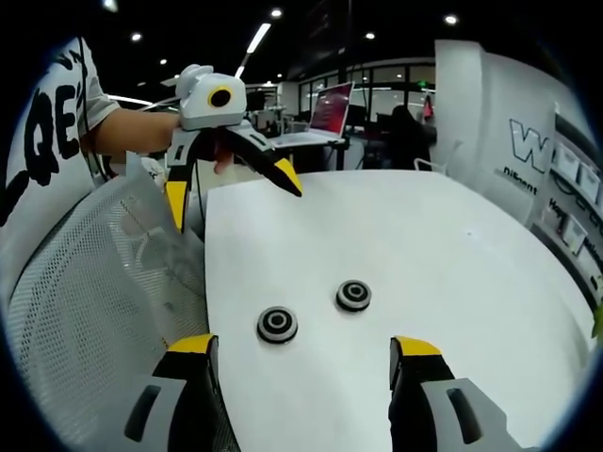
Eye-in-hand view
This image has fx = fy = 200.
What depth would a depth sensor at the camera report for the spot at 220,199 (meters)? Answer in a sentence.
The picture puts the spot at 220,199 at a depth of 0.473 metres.

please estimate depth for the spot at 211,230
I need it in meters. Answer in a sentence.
The spot at 211,230 lies at roughly 0.356 metres from the camera.

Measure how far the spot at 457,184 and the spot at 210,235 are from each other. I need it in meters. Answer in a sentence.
The real-world distance between the spot at 457,184 and the spot at 210,235 is approximately 1.108 metres.

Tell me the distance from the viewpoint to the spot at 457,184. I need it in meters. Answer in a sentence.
The spot at 457,184 appears at a camera distance of 0.786 metres.

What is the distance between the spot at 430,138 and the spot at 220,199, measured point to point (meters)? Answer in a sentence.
Going straight from the spot at 430,138 to the spot at 220,199 covers 2.436 metres.

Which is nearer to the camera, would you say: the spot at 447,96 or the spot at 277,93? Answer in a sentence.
Of the two, the spot at 447,96 and the spot at 277,93, the one nearest the camera is the spot at 447,96.

